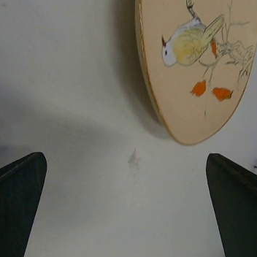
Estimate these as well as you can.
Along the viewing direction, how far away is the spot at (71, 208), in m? 0.194 meters or so.
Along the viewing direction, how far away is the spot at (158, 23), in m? 0.205 meters or so.
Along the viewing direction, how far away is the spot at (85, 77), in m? 0.179 meters or so.
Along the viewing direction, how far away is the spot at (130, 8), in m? 0.194 meters or so.
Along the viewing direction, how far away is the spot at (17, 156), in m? 0.156 meters or so.
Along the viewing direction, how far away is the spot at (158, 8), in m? 0.200 meters or so.
